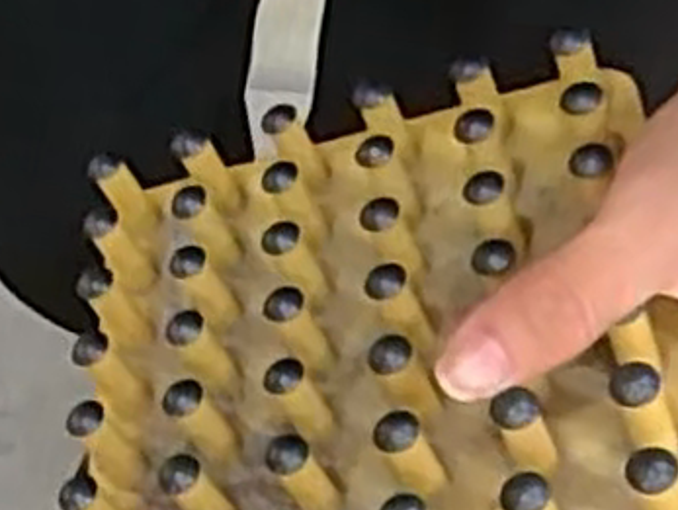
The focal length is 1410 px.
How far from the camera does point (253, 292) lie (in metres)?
0.40

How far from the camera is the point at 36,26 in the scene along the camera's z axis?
0.58m

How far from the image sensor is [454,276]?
1.235 ft

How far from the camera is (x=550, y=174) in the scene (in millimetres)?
389

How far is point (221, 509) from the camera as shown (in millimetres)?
349

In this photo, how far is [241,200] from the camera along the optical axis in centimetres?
41.5

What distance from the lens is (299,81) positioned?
0.64m

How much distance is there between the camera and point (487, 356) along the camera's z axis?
317 mm
